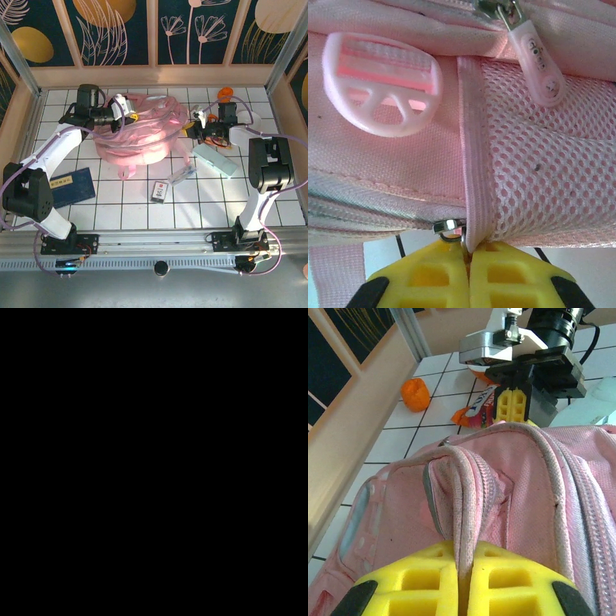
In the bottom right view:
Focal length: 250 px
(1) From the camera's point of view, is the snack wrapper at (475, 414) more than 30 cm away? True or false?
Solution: True
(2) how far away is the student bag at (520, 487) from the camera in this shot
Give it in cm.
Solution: 10.3 cm
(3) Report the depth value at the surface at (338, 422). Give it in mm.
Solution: 519 mm
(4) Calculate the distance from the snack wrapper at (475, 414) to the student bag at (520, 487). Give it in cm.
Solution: 38.2 cm
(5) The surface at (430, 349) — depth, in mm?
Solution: 787 mm
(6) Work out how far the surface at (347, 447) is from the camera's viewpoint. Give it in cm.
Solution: 53.8 cm
